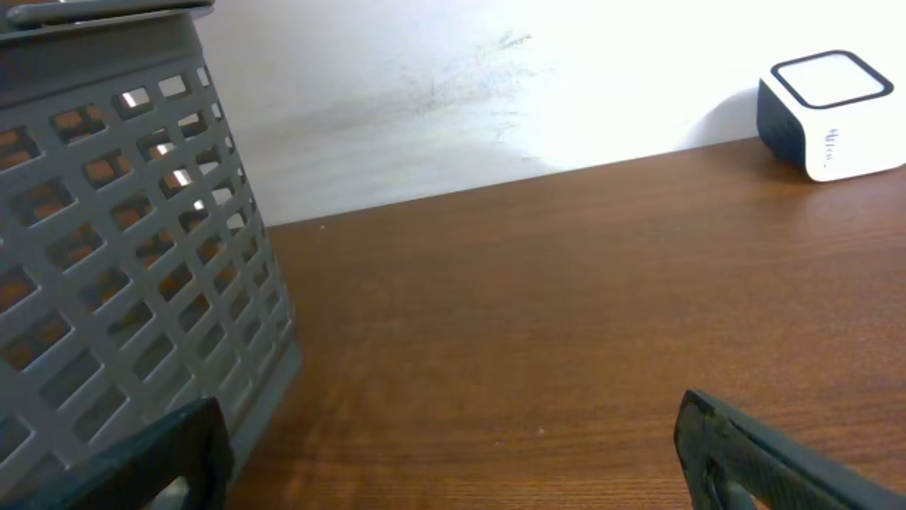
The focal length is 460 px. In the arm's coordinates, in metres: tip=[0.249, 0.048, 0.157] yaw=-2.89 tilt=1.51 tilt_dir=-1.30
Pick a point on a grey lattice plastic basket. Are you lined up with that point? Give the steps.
Grey lattice plastic basket: at (146, 309)
Spot straight below the gripper: below the image
Offset right in the image ≈ -0.176 m
Offset up in the image ≈ 0.131 m
Image right, in the arm's axes = (cos(yaw), sin(yaw)) = (cos(-2.89), sin(-2.89)) = (-0.969, -0.249)
Image up, in the arm's axes = (-sin(yaw), cos(yaw)) = (0.249, -0.969)
Move = offset right * image right + offset up * image up = -0.176 * (-0.969, -0.249) + 0.131 * (0.249, -0.969) = (0.203, -0.083) m
New position = tip + move = (0.249, 0.048) + (0.203, -0.083) = (0.452, -0.035) m
Length of the move = sqrt(0.203^2 + (-0.083)^2) = 0.219 m
Lined up (within 0.02 m)? 0.219 >= 0.02, so no
